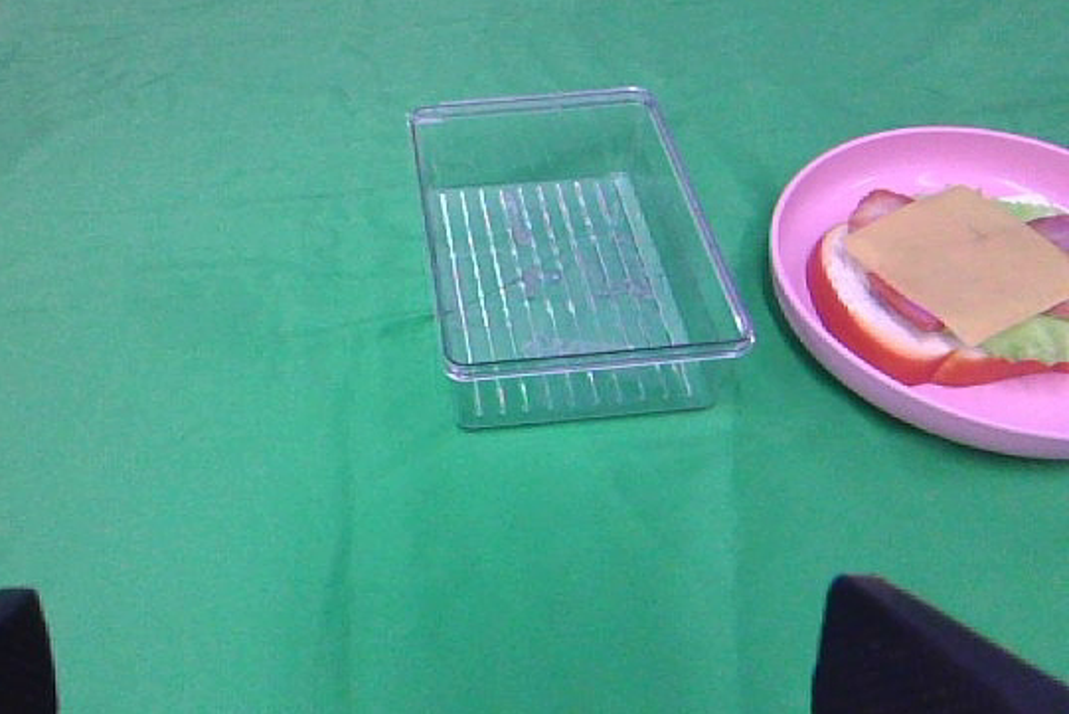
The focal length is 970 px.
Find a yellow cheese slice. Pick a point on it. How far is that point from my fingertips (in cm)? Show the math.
Where the fingertips would meet: at (432, 650), depth ≈ 12.1 cm
Yellow cheese slice: at (953, 250), depth ≈ 47.2 cm
Ahead = object depth - fingertip depth = 47.2 - 12.1 = 35.1 cm
Right of the fingertips ≈ 25.0 cm
Down from the fingertips ≈ -10.1 cm
Total distance = √(ahead² + right² + down²) = √(35.1² + 25.0² + (-10.1)²) = 44.3 cm
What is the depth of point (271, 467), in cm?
43.7
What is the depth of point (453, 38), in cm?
65.5
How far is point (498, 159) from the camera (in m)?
0.547
